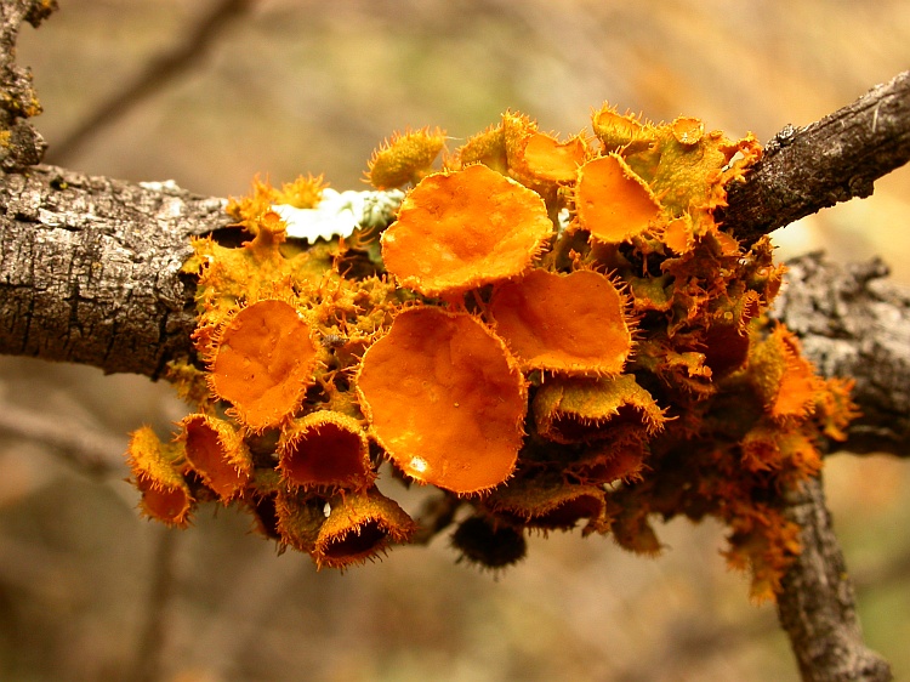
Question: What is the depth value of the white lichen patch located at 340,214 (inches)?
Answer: It's about 2.6 inches away.

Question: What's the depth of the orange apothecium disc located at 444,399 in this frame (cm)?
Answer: The depth is 5.9 centimeters.

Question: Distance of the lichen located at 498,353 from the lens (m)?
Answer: The depth is 0.057 meters.

